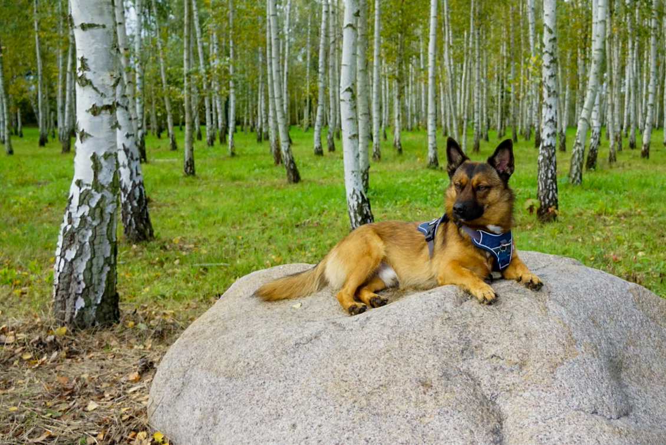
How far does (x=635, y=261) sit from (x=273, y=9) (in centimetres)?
1215

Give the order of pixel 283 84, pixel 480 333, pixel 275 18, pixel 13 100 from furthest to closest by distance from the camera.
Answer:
1. pixel 13 100
2. pixel 283 84
3. pixel 275 18
4. pixel 480 333

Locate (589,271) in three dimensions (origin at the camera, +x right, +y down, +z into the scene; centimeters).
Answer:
(242, 46, 468)

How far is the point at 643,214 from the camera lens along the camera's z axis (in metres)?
9.89

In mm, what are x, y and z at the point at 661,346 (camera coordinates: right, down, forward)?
(2584, 978, 3896)

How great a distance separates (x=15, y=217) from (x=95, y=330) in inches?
259

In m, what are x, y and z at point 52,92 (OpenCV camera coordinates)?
(-26.45, -12.24, 46.75)

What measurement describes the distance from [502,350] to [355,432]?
1.11m

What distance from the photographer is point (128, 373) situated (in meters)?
4.75

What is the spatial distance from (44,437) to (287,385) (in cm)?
197

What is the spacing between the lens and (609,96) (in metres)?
21.4

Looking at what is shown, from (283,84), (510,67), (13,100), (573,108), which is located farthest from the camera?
(573,108)

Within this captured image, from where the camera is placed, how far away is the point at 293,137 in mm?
37500

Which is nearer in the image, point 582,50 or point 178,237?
point 178,237

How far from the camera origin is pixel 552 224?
31.1 ft

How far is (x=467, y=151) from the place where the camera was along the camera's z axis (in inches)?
934

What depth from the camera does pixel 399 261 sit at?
4566mm

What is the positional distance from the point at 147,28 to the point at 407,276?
36320 millimetres

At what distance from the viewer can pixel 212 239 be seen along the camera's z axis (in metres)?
9.31

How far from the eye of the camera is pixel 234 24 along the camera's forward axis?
22.8m

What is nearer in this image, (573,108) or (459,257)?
(459,257)

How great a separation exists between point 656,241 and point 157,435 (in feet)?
26.1

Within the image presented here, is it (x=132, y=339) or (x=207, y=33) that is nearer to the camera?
(x=132, y=339)
